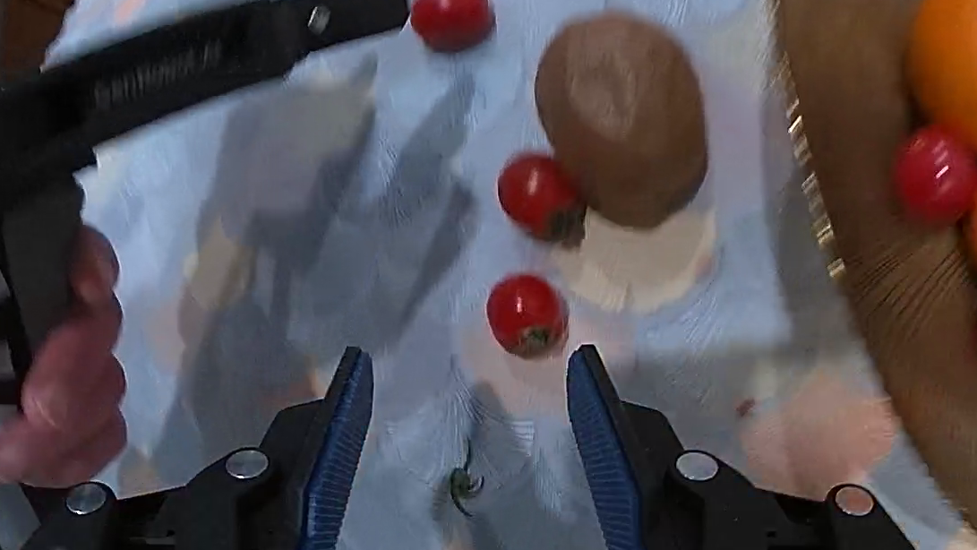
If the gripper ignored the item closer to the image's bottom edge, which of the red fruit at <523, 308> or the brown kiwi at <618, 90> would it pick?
The brown kiwi.
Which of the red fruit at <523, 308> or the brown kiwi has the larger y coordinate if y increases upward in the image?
The brown kiwi.
